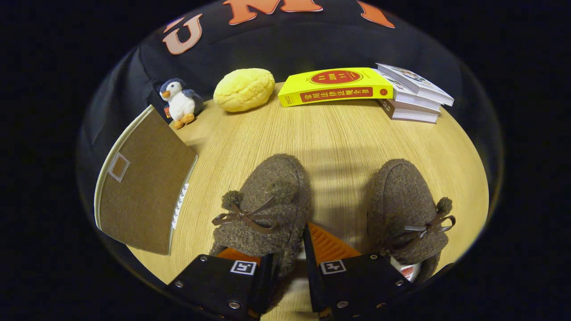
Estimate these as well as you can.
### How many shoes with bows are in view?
Two shoes

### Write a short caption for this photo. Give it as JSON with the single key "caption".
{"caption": "A gripper's view of a pair of shoes on a wooden surface, with books and soft toys behind them"}

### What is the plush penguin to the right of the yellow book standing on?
It's left of the book, on the wooden surface

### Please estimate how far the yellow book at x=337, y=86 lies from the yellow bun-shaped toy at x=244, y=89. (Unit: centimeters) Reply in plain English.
The straight-line distance between the yellow book at x=337, y=86 and the yellow bun-shaped toy at x=244, y=89 is 21.0 cm.

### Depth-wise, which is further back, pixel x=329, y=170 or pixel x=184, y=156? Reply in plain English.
Depth comparison of pixel x=329, y=170 and pixel x=184, y=156: the farther is pixel x=184, y=156.

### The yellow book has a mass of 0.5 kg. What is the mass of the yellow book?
0.5 kg

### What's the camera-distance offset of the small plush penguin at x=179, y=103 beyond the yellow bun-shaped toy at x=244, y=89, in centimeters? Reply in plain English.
The small plush penguin at x=179, y=103 is more remote from the camera than the yellow bun-shaped toy at x=244, y=89 by 7.7 cm.

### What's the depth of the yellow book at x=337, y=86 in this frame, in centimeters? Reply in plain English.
The yellow book at x=337, y=86 sits 25.4 cm from the camera.

